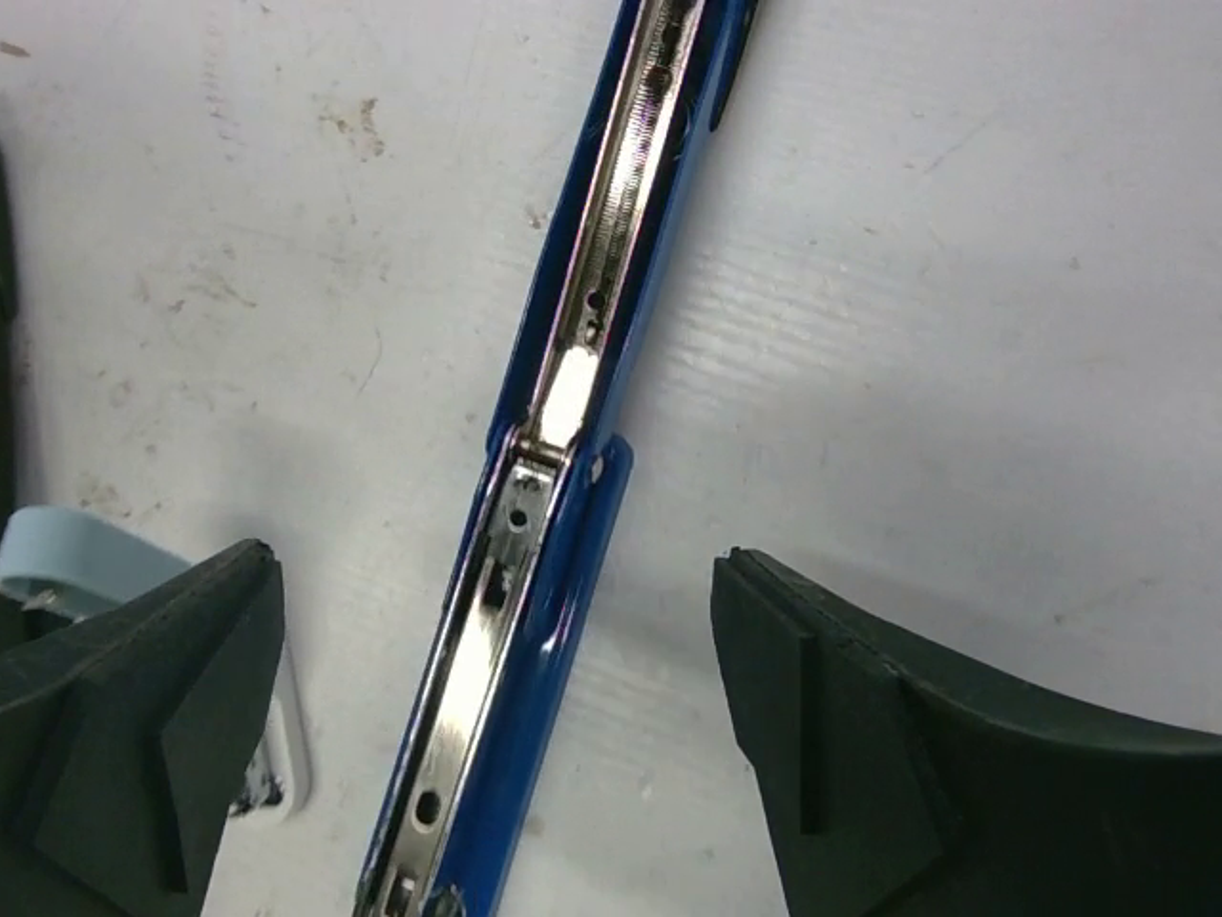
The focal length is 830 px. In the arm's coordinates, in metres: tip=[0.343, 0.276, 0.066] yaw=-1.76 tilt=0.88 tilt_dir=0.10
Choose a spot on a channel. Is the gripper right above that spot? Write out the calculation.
Channel: pixel (493, 574)
Going straight down, the gripper lands at: (547, 535)
Offset right in the image: about -0.011 m
Offset up in the image: about -0.009 m
Image right, in the arm's axes = (cos(yaw), sin(yaw)) = (cos(-1.76), sin(-1.76)) = (-0.188, -0.982)
Image up, in the arm's axes = (-sin(yaw), cos(yaw)) = (0.982, -0.188)
Move = offset right * image right + offset up * image up = -0.011 * (-0.188, -0.982) + (-0.009) * (0.982, -0.188) = (-0.007, 0.012) m
Target = tip + move = (0.343, 0.276) + (-0.007, 0.012) = (0.336, 0.288) m
Distance to move = sqrt((-0.007)^2 + 0.012^2) = 0.014 m
Lined up (within 0.02 m)? 0.014 < 0.02, so yes
